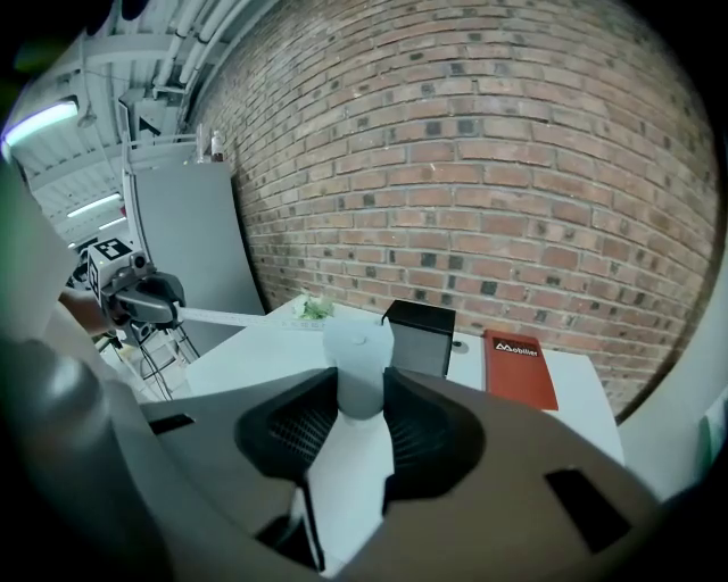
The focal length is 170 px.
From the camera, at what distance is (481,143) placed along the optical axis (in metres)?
0.287

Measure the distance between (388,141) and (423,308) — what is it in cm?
50.0

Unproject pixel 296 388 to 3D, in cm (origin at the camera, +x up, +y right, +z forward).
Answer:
(-4.5, -3.1, 6.7)

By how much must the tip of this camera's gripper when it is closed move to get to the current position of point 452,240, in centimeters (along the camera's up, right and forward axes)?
(17.7, 23.7, 31.8)

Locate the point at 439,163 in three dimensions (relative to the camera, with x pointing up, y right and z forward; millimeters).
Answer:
(309, 184, 356)

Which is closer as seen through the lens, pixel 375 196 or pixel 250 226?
pixel 375 196

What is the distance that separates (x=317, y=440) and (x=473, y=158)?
53.6 centimetres

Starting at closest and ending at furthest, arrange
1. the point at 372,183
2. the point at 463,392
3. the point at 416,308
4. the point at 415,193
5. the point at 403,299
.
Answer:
the point at 463,392, the point at 415,193, the point at 372,183, the point at 416,308, the point at 403,299

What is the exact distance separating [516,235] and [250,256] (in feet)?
4.310

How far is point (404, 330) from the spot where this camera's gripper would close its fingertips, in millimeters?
380

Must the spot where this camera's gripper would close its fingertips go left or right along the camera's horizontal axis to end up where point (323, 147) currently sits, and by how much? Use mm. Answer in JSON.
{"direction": "left", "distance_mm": 136}

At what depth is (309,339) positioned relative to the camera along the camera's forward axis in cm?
54.4

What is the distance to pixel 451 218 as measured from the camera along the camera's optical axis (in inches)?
15.88

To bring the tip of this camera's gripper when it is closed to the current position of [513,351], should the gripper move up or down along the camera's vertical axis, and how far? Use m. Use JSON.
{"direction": "down", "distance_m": 0.123}

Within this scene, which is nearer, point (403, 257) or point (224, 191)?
point (403, 257)

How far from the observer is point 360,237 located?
560 millimetres

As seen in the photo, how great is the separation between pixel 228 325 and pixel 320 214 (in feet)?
2.756

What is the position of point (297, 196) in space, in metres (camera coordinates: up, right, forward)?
(0.362, -0.274, 0.616)

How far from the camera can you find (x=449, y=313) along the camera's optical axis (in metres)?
0.486

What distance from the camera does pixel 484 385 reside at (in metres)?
0.331

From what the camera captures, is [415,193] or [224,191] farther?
[224,191]

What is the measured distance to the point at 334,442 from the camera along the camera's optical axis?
0.261 meters

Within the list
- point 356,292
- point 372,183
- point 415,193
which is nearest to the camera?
point 415,193

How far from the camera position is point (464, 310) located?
1.581 feet

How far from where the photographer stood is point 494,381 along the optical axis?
0.305 metres

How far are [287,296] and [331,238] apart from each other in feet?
1.701

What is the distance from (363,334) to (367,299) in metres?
0.526
